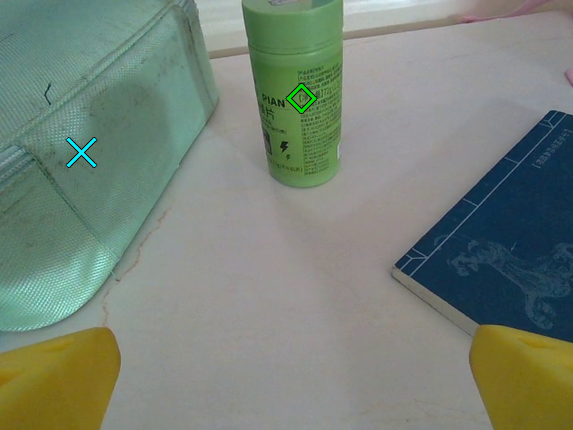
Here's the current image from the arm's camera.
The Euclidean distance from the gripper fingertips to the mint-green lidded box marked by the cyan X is 14.1 centimetres.
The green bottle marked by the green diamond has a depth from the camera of 18.4 centimetres.
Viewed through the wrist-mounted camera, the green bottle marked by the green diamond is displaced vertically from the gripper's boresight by 4.4 centimetres up.
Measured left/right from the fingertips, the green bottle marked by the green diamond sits 0.4 centimetres to the right.
